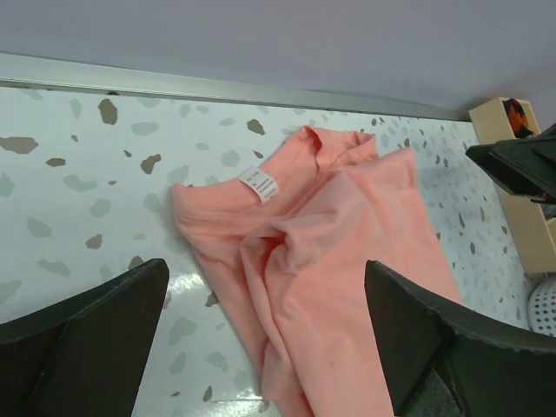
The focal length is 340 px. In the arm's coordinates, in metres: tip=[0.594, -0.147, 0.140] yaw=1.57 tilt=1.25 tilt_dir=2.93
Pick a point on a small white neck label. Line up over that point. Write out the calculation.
Small white neck label: at (255, 178)
Spot straight below the gripper: (178, 293)
Gap right in the image ≈ 0.056 m
Gap up in the image ≈ 0.102 m
Image right, in the arm's axes = (cos(yaw), sin(yaw)) = (cos(1.57), sin(1.57)) = (0.001, 1.000)
Image up, in the arm's axes = (-sin(yaw), cos(yaw)) = (-1.000, 0.001)
Move = gap right · image right + gap up · image up = 0.056 · (0.001, 1.000) + 0.102 · (-1.000, 0.001) = (-0.102, 0.056) m
New position = tip + move = (0.594, -0.147) + (-0.102, 0.056) = (0.492, -0.091) m
Distance to move = √((-0.102)² + 0.056²) = 0.116 m
Lined up before moving (within 0.02 m)? 0.116 ≥ 0.02, so no
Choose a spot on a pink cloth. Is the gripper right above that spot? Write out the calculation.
Pink cloth: at (282, 261)
Spot straight below the gripper: (178, 293)
Gap right in the image ≈ 0.052 m
Gap up in the image ≈ 0.020 m
Image right, in the arm's axes = (cos(yaw), sin(yaw)) = (cos(1.57), sin(1.57)) = (0.001, 1.000)
Image up, in the arm's axes = (-sin(yaw), cos(yaw)) = (-1.000, 0.001)
Move = gap right · image right + gap up · image up = 0.052 · (0.001, 1.000) + 0.020 · (-1.000, 0.001) = (-0.020, 0.052) m
New position = tip + move = (0.594, -0.147) + (-0.020, 0.052) = (0.574, -0.095) m
Distance to move = √((-0.020)² + 0.052²) = 0.056 m
Lined up (within 0.02 m)? 0.056 ≥ 0.02, so no
